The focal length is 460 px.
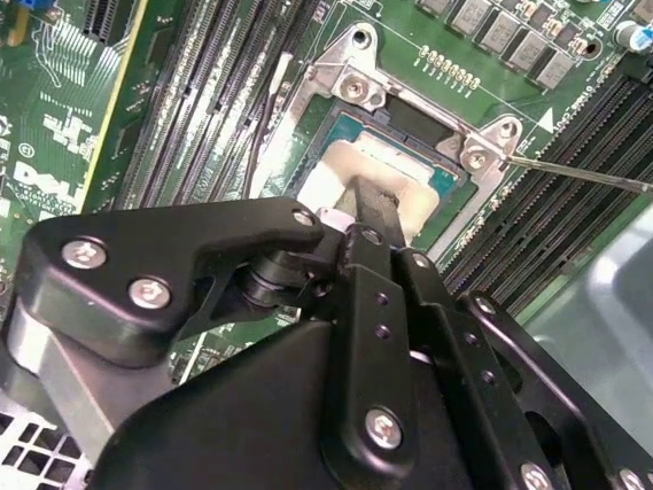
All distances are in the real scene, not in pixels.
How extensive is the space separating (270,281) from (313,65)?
71 mm

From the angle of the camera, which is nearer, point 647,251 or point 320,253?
point 320,253

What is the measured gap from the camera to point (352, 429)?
6.1cm

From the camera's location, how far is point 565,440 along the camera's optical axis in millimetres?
95

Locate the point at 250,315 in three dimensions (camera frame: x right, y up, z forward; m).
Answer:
(-0.018, -0.017, 0.109)

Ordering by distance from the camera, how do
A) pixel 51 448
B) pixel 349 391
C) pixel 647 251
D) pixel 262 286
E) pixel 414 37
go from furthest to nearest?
1. pixel 51 448
2. pixel 647 251
3. pixel 414 37
4. pixel 262 286
5. pixel 349 391

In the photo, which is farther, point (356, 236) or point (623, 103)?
point (623, 103)

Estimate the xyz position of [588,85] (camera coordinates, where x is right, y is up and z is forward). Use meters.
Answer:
(0.083, 0.050, 0.139)

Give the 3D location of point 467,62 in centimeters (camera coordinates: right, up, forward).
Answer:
(4.3, 5.6, 13.7)

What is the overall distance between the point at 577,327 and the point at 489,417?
116 mm

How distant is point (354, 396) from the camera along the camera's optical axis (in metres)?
0.066

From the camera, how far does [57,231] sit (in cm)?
7.1

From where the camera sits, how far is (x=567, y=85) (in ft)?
0.458

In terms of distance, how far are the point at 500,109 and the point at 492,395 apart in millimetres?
98

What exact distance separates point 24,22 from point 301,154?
0.088 metres

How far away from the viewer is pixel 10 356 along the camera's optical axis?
7.2 centimetres

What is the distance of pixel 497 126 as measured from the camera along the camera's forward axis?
146mm

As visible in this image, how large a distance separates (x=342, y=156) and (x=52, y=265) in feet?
0.322

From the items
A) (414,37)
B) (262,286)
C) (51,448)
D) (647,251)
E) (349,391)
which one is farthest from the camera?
(51,448)

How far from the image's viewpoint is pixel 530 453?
72mm

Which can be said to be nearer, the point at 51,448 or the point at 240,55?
the point at 240,55

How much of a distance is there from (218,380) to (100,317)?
0.019m

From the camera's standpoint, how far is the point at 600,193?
0.156 m
